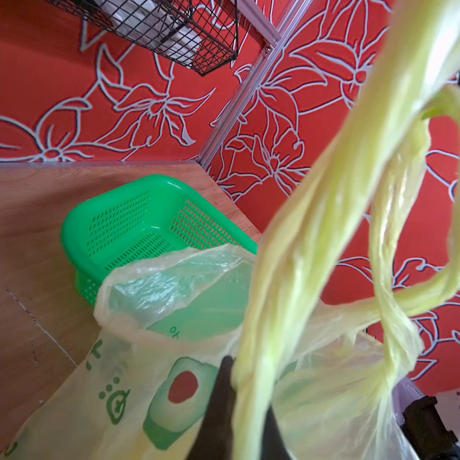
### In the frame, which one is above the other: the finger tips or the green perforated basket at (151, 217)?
The green perforated basket at (151, 217).

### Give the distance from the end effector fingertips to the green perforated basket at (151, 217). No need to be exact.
Roughly 42 cm.

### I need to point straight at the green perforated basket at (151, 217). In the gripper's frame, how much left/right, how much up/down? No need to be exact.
17 cm left, 12 cm down.

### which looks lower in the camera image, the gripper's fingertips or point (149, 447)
Point (149, 447).

